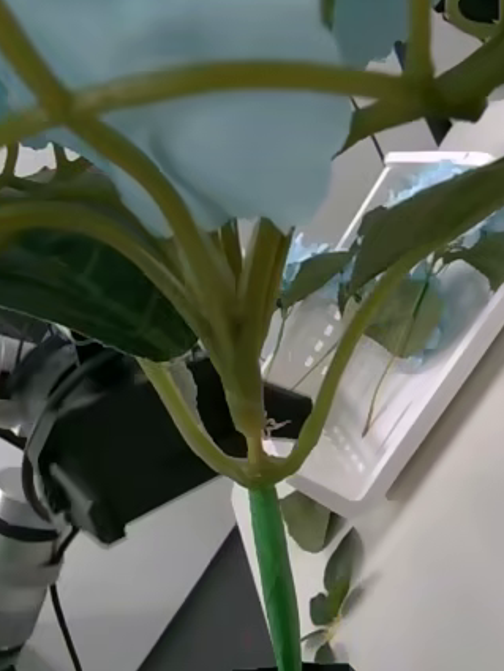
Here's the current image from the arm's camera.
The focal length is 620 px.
The blue flower located at x=422, y=313 and the point at x=357, y=663: which of them is farther from the lens?
Answer:
the blue flower located at x=422, y=313
Could you estimate how far the point at x=466, y=487 is from the camera? Round it.
Answer:
54 cm
Out of the point at x=204, y=518 and the point at x=421, y=438, which is closer in?
Answer:
the point at x=421, y=438
When you look at this picture and think about how far things are from the camera, which would you say is nearer, the point at x=166, y=482 or the point at x=455, y=545?
Answer:
the point at x=166, y=482
Camera distance of the point at x=452, y=494? Round it.
Answer:
55 cm
Report the point-to-point distance between the point at x=452, y=494 and the blue flower located at x=422, y=313. Round it.
Answer:
20 cm
